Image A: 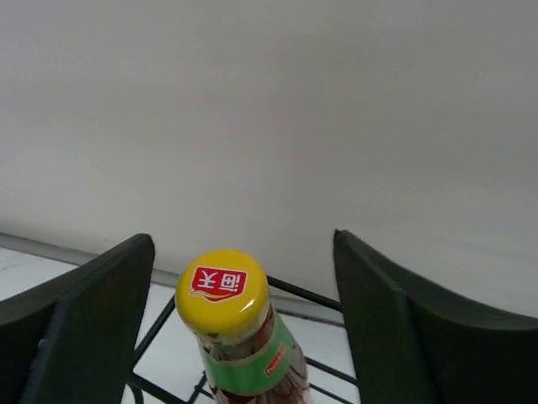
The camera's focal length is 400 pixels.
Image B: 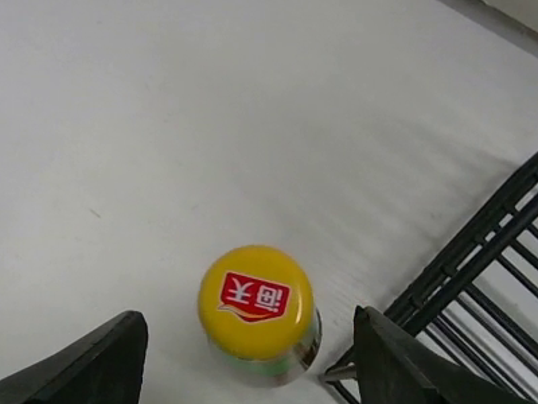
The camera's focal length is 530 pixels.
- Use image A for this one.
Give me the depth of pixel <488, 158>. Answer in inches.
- Approx. 10.9 in
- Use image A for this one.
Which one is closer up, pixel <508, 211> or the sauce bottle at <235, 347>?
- The sauce bottle at <235, 347>
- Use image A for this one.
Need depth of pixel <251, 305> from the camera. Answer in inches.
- Approx. 5.4 in
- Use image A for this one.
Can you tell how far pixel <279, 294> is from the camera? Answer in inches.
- Approx. 19.7 in
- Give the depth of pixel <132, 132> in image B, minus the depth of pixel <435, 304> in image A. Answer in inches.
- 11.5 in
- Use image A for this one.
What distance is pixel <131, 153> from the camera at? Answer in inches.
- Approx. 15.2 in
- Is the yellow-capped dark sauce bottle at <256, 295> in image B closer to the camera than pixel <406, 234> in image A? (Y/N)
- Y
